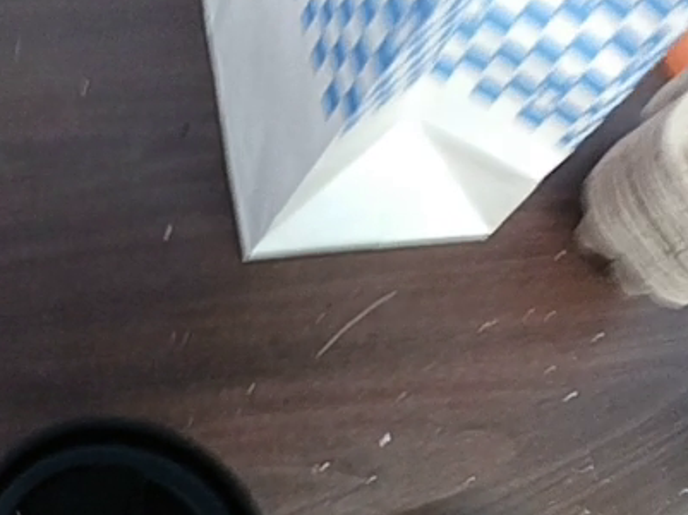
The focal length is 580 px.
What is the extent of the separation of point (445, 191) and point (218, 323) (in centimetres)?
13.9

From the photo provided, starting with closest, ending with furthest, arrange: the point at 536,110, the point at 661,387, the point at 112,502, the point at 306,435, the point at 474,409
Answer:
the point at 112,502 → the point at 536,110 → the point at 306,435 → the point at 474,409 → the point at 661,387

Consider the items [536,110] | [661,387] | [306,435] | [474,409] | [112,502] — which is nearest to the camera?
[112,502]

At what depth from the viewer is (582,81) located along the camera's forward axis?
0.22 meters

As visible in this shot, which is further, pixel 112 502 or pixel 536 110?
pixel 536 110

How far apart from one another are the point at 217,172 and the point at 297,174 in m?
0.09

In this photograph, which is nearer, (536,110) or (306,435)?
(536,110)

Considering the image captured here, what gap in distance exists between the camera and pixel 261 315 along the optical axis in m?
0.29

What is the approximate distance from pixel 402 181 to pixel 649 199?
0.14m

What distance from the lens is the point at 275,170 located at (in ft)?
0.85

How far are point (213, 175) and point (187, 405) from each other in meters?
0.12

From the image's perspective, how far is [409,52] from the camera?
179 millimetres

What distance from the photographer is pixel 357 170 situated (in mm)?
282

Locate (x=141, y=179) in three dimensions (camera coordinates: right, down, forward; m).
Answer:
(-0.109, -0.043, 0.296)

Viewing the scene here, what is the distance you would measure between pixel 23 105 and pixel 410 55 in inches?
9.23

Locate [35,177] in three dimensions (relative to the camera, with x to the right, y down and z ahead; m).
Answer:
(-0.166, -0.045, 0.278)

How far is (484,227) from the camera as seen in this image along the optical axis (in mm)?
339

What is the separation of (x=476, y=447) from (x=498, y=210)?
0.13 metres

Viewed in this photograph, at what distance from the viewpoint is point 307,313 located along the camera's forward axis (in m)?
0.29

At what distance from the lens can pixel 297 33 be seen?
0.23 metres

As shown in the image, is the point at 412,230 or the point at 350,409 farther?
the point at 412,230

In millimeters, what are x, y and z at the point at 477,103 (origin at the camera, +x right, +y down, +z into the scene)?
(62, -71, 256)

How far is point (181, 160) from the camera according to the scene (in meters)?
0.31
